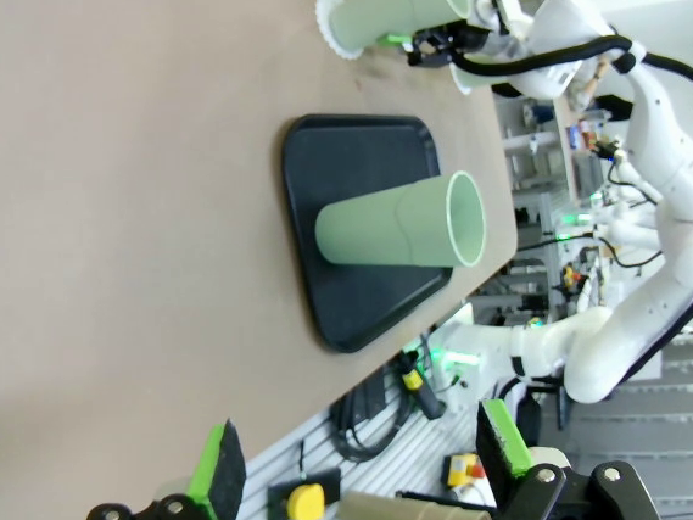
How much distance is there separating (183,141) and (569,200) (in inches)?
97.67

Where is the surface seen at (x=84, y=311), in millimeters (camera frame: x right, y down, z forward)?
(-183, 36, 273)

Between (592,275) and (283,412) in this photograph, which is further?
(592,275)

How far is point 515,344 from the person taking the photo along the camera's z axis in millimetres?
885

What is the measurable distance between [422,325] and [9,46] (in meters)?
0.590

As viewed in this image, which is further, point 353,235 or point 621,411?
point 621,411

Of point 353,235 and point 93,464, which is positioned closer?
point 93,464

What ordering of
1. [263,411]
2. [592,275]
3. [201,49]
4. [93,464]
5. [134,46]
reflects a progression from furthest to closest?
[592,275] > [263,411] > [201,49] > [134,46] > [93,464]

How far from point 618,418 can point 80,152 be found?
448.6cm

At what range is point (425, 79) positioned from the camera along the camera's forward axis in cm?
70.1

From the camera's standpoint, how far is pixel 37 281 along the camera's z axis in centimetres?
24.5

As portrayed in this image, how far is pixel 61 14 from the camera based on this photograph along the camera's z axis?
25.0 cm

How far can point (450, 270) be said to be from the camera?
0.697 meters

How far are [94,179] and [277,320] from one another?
0.213 m

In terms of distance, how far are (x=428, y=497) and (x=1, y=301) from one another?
69.2 cm

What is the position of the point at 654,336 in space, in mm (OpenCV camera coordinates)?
(549, 138, 648)

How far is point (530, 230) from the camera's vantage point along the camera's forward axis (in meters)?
2.395

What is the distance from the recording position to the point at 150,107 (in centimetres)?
31.9

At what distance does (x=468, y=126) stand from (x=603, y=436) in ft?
12.418

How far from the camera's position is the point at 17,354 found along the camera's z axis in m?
0.230

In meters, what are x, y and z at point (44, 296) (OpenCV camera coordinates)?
(-0.202, 0.025, 0.249)

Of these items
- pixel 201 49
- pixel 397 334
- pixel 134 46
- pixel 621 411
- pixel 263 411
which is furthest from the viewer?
pixel 621 411

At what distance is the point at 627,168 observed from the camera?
1.848 meters
